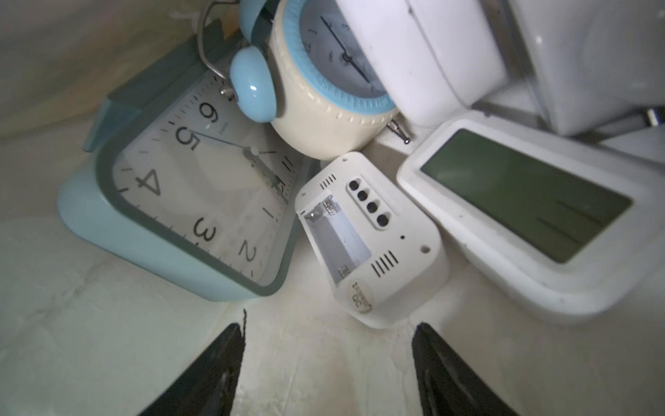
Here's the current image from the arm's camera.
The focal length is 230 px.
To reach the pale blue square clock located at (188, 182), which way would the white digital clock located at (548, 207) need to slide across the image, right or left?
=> Left.
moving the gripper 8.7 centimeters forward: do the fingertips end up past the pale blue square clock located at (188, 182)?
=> Yes.
